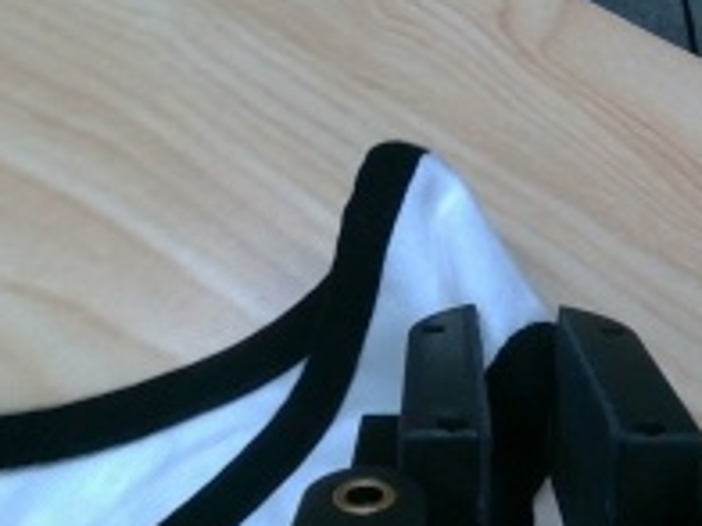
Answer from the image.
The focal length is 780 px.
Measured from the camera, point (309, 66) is 18.7 cm away.
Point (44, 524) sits 10.7 cm from the camera.
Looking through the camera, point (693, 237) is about 15.4 cm away.
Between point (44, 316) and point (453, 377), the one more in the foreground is point (453, 377).
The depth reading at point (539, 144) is 17.0 cm.
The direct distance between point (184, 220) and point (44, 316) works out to 3.2 cm.
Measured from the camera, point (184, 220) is 16.3 cm away.
